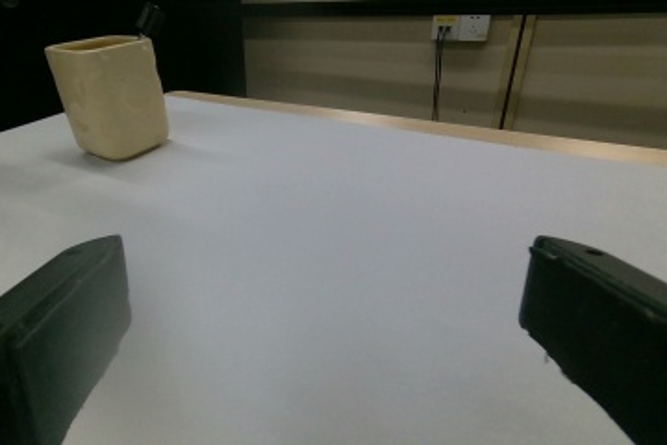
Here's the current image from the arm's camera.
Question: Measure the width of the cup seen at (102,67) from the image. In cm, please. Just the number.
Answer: 9.4

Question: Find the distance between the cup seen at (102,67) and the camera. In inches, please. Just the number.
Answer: 14.3

